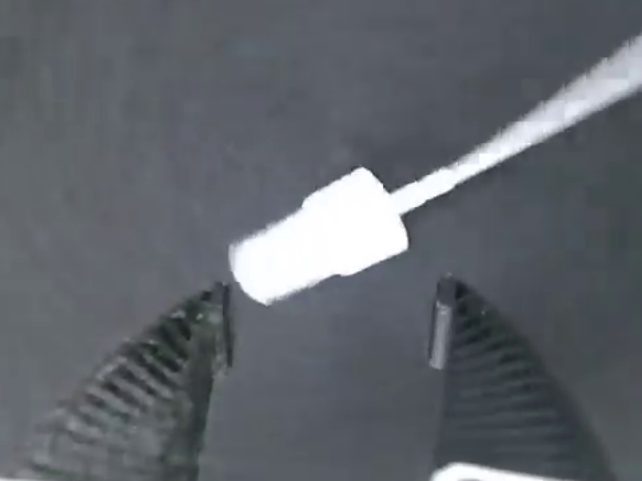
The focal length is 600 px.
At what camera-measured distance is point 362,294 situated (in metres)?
0.179

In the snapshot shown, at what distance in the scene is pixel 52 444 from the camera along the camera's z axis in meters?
0.086

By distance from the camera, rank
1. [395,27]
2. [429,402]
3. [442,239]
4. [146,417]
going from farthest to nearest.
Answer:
[429,402], [442,239], [395,27], [146,417]

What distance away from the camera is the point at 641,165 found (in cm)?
15.8

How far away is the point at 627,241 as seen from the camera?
0.554ft

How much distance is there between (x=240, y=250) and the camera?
16.6cm

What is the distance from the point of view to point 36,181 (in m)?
0.163

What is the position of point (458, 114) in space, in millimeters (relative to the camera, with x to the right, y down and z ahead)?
(34, -31, 153)

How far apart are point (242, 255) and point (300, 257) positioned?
0.016m

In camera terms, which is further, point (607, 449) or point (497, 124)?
point (607, 449)

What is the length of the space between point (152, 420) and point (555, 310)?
12.8 centimetres

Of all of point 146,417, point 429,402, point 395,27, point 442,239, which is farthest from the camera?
point 429,402

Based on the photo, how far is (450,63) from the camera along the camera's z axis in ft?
0.481

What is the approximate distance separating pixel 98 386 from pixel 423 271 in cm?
10.3

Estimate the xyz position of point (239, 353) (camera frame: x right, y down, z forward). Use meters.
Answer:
(-0.026, 0.035, 0.190)

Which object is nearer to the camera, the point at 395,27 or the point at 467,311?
the point at 467,311

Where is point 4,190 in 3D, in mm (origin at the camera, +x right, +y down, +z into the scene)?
(-88, -14, 164)

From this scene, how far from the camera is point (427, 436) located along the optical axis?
0.206m

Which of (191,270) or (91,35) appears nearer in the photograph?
(91,35)

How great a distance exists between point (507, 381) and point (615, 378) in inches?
4.34

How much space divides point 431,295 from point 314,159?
54 millimetres

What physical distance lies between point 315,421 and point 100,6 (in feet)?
0.464

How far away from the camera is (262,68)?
147 mm
